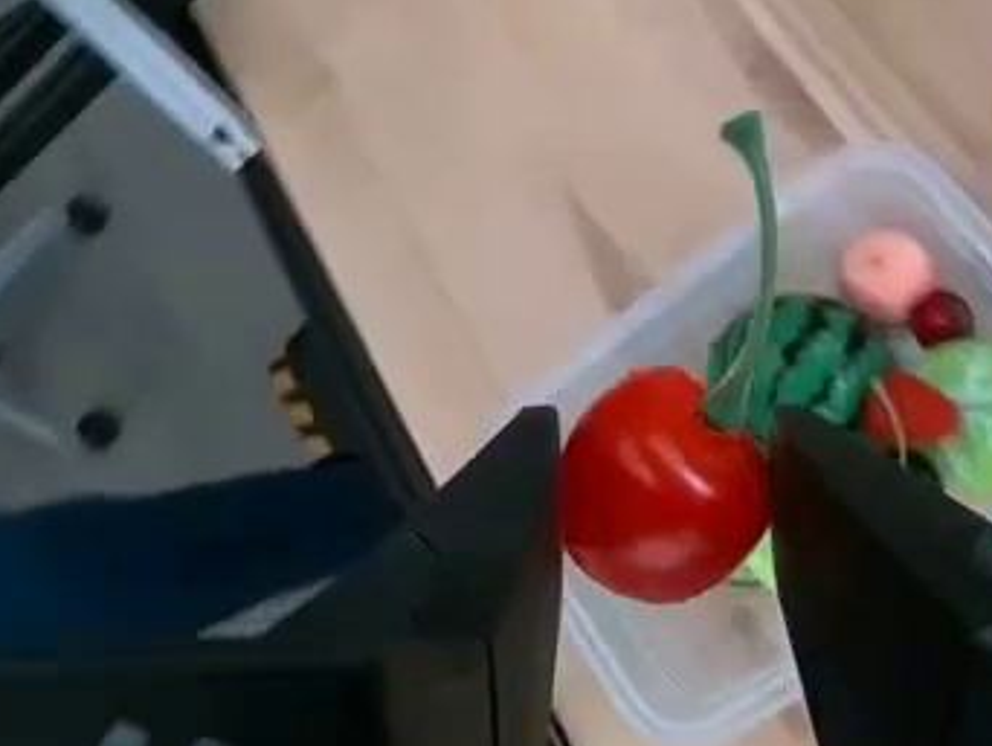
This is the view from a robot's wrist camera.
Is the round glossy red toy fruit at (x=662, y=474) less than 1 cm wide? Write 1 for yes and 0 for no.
0
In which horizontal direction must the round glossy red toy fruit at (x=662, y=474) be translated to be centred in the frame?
left
